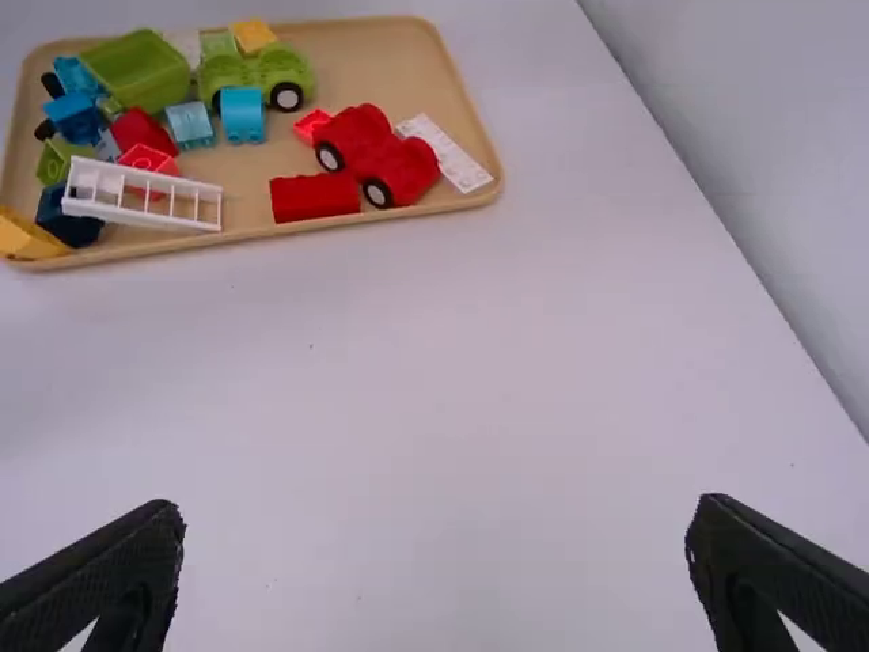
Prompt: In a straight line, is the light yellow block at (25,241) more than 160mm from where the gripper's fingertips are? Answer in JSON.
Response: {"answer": true}

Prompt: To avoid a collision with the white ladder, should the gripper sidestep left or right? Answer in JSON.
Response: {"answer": "right"}

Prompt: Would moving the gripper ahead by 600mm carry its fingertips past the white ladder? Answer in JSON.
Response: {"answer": true}

